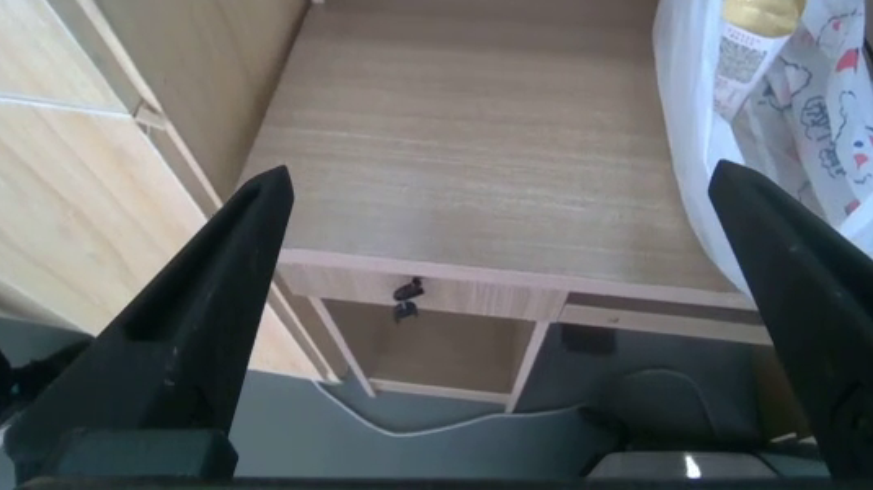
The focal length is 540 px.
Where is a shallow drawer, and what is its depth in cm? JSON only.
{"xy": [320, 283], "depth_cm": 53.6}
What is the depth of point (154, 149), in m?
0.422
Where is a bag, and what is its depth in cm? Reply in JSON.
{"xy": [805, 136], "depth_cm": 47.2}
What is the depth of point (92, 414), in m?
0.070
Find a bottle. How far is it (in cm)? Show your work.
Position in the image: (762, 10)
Edges: (723, 1), (784, 42)
Span in pixels = √((784 - 723)² + (42 - 1)²) = 73 px
Actual span ≈ 5.6 cm
Depth = focal length × actual span / span in pixels = 540 × 5.6 / 73 = 41.4 cm
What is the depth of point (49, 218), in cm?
57.1
